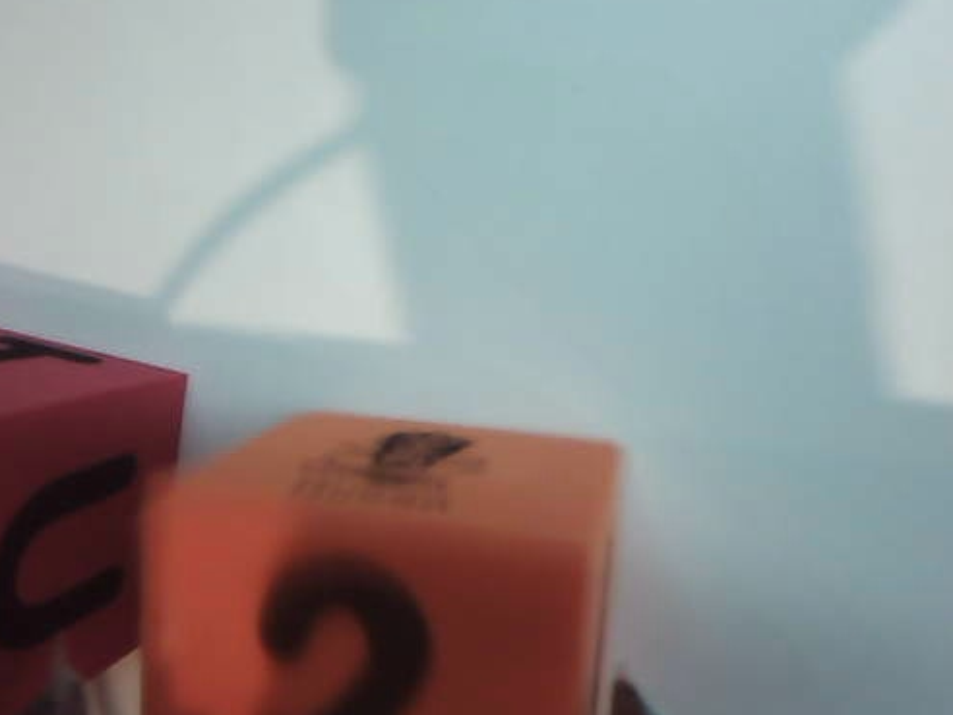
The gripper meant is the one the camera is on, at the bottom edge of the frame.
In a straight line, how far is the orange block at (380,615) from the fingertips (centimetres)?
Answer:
1.1 centimetres
